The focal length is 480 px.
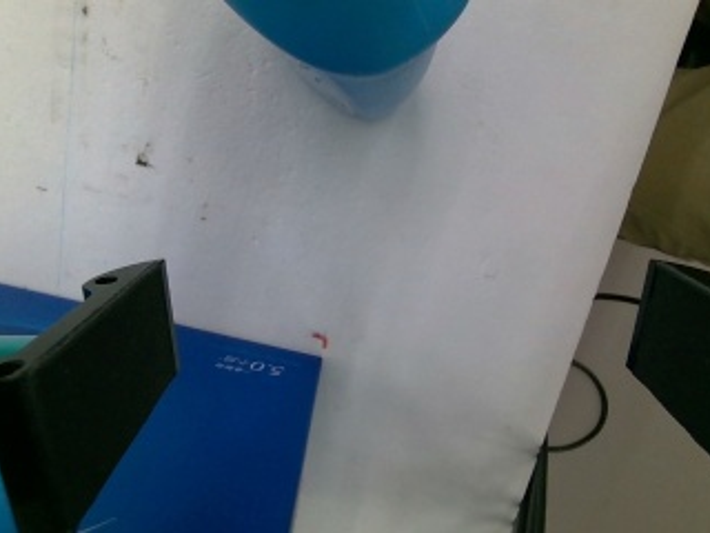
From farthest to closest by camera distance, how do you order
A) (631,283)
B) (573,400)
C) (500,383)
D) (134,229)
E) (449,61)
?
(573,400), (631,283), (500,383), (134,229), (449,61)

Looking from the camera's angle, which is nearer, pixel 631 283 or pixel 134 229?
pixel 134 229

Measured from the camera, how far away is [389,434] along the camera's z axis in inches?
11.59

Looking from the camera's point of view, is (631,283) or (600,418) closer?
(631,283)

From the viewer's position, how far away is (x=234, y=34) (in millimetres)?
239

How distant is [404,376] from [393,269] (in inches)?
2.58

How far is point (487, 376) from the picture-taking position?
0.934 ft

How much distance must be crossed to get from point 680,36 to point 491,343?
185 mm

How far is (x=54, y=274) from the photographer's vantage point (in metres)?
0.27

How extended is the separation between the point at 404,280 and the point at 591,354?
87.7cm

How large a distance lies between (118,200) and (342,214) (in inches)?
4.78

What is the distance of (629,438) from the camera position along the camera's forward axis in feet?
3.44

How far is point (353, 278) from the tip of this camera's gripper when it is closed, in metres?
0.16

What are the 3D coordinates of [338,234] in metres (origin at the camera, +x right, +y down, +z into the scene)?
(-0.009, -0.018, 0.264)

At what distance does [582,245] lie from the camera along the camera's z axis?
0.868ft

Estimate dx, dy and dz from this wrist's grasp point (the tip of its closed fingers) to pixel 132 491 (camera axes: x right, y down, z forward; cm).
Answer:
(-8.3, 6.6, 4.3)

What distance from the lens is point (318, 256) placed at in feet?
0.88

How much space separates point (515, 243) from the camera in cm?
26.5

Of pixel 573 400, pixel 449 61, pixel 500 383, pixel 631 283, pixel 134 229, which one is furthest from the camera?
pixel 573 400

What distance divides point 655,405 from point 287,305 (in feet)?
3.47

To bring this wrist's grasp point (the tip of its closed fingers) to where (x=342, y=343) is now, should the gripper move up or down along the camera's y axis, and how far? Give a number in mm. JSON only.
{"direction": "down", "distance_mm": 37}

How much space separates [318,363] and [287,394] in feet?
0.14

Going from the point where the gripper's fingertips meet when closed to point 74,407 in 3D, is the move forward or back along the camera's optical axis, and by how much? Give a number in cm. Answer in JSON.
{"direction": "back", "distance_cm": 4.6}

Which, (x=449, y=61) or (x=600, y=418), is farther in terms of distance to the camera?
(x=600, y=418)

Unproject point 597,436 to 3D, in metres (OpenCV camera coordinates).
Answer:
(0.535, 0.373, 1.047)

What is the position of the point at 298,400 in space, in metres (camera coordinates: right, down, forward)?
(-0.027, 0.064, 0.231)

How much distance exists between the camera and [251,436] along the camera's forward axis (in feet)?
0.65
